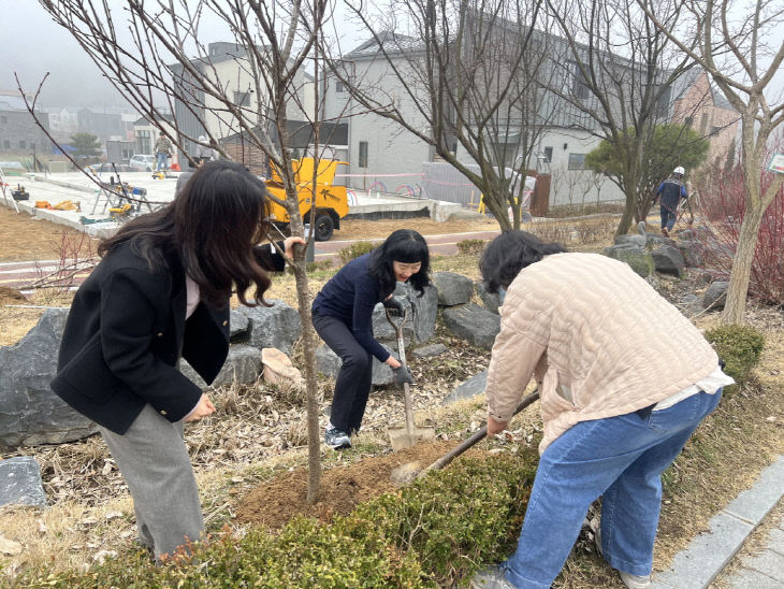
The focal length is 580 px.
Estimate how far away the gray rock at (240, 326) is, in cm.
551.6
